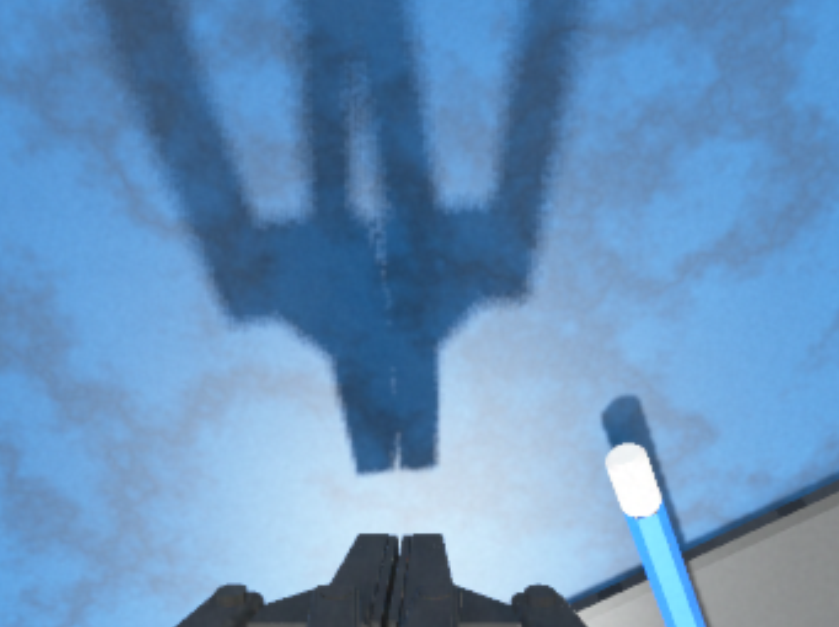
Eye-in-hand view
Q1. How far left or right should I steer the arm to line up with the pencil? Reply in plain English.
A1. I need to move sideways to line up with the pencil, and the move is 0.057 m to the right.

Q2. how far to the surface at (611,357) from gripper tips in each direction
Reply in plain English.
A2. Seen from the gripper's frame, the fingertips reach the surface at (611,357) by moving 0.039 m to the right, 0.040 m up and 0.007 m forward.

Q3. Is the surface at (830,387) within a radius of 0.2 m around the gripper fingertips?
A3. Yes.

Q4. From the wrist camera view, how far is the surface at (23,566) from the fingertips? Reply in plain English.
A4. Straight-line range from the fingertips to the surface at (23,566): 0.079 m.

